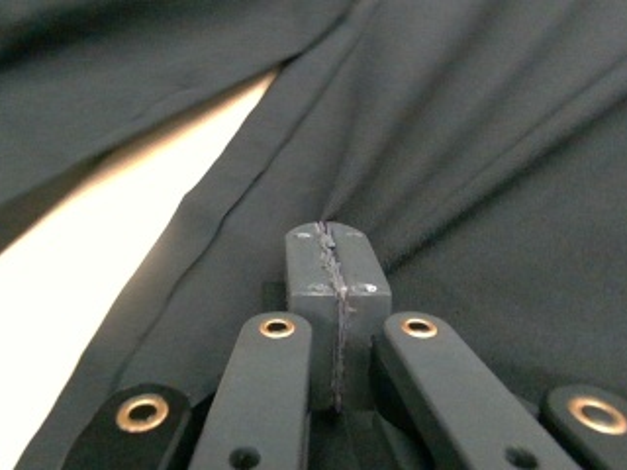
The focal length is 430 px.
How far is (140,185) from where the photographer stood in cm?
16.5

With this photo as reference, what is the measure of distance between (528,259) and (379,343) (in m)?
0.090

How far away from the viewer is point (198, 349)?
0.391 ft

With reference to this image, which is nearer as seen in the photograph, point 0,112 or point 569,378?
point 569,378

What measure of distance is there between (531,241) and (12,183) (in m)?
0.188

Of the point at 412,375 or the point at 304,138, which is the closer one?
the point at 412,375

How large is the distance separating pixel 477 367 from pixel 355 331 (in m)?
0.024

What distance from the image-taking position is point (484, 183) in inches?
6.24

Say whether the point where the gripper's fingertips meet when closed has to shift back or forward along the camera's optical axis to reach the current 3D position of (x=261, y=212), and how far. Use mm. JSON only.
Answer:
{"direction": "forward", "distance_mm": 47}

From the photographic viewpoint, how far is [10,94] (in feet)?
0.572

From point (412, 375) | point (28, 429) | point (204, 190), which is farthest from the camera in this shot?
point (204, 190)

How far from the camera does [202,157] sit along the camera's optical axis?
174 mm

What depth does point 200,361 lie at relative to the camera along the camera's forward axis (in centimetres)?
11.6

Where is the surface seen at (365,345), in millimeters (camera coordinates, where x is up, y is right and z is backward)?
(-21, 10, -82)

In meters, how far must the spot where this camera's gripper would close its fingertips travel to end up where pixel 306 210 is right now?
0.053

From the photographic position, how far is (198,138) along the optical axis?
17.9 cm

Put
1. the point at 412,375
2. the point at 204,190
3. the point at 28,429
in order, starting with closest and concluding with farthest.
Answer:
the point at 412,375
the point at 28,429
the point at 204,190

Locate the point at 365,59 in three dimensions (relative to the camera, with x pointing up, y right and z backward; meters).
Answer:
(0.077, 0.022, -0.187)

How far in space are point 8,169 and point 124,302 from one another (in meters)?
0.081

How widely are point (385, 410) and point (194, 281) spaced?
8.0cm

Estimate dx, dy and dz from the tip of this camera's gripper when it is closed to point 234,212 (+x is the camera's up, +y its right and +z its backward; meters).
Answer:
(0.015, -0.032, -0.045)

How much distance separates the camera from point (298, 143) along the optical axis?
0.174m

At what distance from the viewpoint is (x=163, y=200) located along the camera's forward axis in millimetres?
163

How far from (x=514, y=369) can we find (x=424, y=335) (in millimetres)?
59

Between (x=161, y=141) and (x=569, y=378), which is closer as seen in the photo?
(x=569, y=378)

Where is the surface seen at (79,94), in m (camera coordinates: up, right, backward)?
(0.061, -0.102, -0.179)

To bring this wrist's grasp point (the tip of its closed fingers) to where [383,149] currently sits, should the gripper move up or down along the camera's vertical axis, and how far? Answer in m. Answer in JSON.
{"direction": "up", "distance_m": 0.040}
